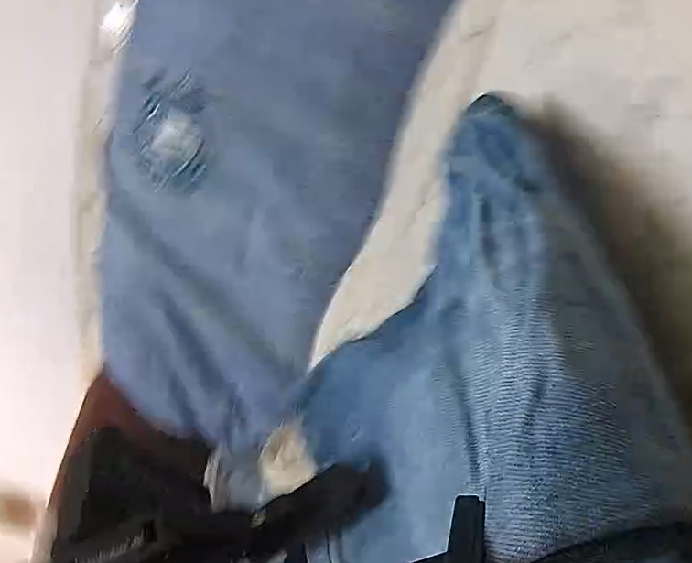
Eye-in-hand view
[request] Find the distance between pixel (431, 0) and the jeans at (531, 398). Use metres. Tell me briefly.
[reply] Estimated: 0.469 meters.
[request] Find the distance between pixel (560, 130) and pixel (551, 538). Use metres. Tell me briefly.
[reply] Estimated: 0.147 meters.
[request] Find the distance between pixel (644, 261) and pixel (535, 237). Use metres. Tell me briefly.
[reply] Estimated: 0.031 meters.
[request] Find the distance between pixel (646, 555) and pixel (611, 382). Use metres. Tell me briefly.
[reply] Estimated: 0.036 meters.
